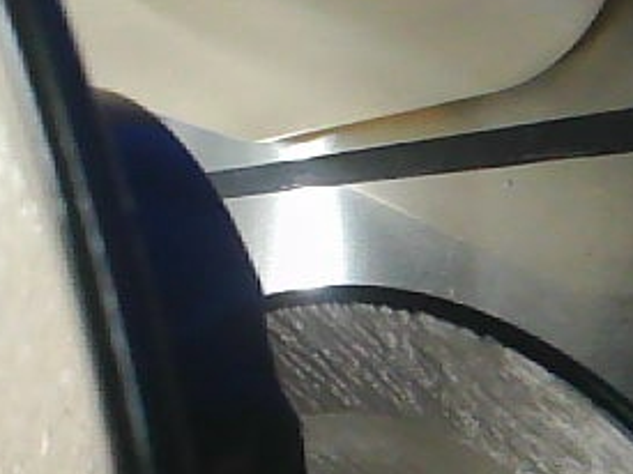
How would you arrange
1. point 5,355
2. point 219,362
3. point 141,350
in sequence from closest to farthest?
1. point 141,350
2. point 219,362
3. point 5,355

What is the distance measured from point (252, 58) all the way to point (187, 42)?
0.082 feet

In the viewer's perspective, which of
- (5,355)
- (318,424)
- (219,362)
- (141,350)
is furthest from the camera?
(318,424)

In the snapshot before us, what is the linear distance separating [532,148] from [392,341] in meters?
0.176

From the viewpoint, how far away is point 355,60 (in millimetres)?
413

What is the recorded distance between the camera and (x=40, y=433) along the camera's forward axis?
5.57 inches

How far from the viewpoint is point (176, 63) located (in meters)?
0.426

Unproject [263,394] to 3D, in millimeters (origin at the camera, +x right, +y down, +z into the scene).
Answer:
(-5, 16, 113)

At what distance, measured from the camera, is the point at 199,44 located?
40.4 cm

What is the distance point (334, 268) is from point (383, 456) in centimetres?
19.4

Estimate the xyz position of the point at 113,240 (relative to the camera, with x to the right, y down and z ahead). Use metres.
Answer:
(-0.015, 0.000, 0.086)

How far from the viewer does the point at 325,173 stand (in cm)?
50.5

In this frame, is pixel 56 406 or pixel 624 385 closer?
pixel 56 406

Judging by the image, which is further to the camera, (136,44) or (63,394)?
(136,44)

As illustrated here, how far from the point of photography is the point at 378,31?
388 mm

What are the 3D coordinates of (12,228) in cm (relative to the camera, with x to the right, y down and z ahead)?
(-3.8, -0.1, 14.1)

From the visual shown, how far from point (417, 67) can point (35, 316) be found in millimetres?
300

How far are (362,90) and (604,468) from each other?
23.3cm

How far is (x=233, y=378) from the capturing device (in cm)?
11.2

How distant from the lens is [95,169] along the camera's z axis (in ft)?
0.288

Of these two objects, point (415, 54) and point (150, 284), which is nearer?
point (150, 284)

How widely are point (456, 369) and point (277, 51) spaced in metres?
0.180

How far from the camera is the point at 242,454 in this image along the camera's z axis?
104mm
